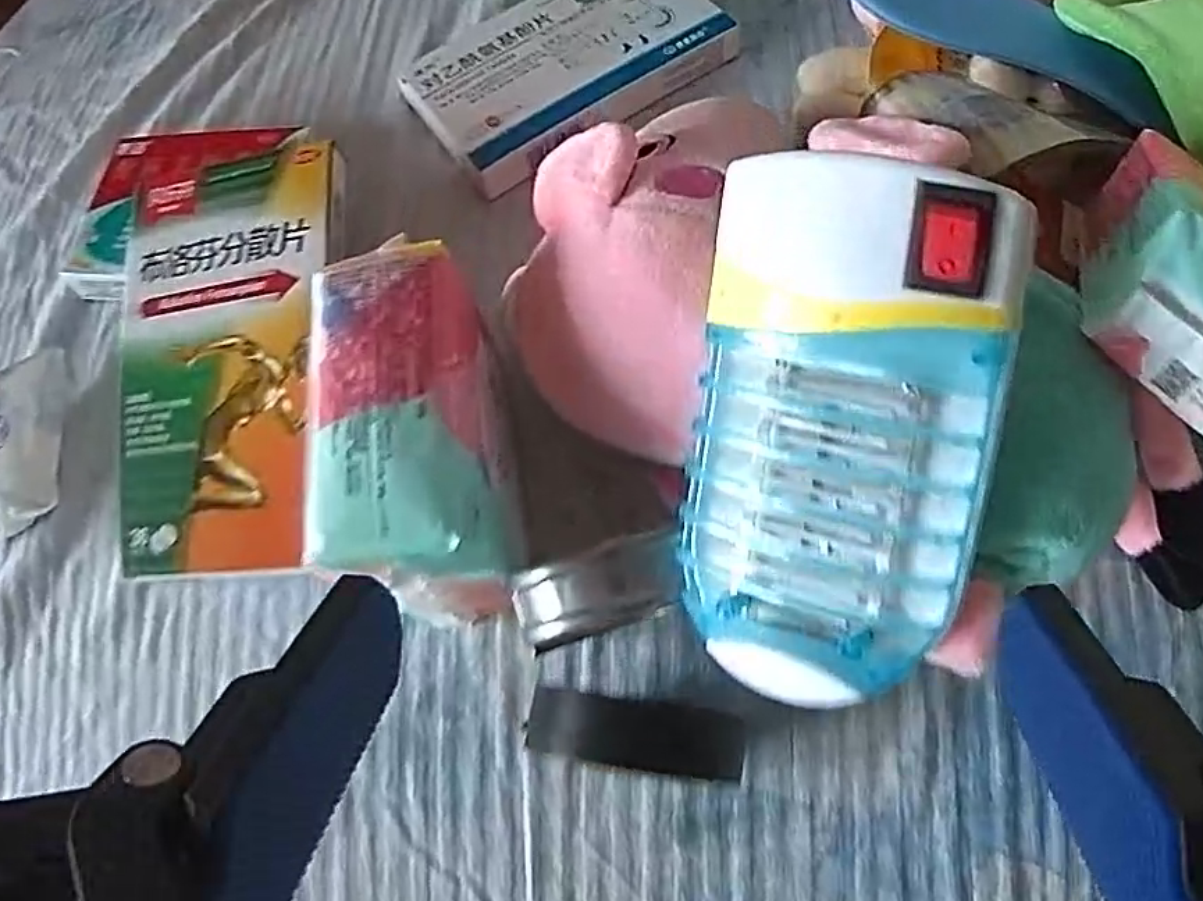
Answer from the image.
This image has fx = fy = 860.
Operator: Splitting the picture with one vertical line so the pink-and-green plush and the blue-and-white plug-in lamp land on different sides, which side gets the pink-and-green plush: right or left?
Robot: left
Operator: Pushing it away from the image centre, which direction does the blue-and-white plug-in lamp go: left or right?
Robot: right
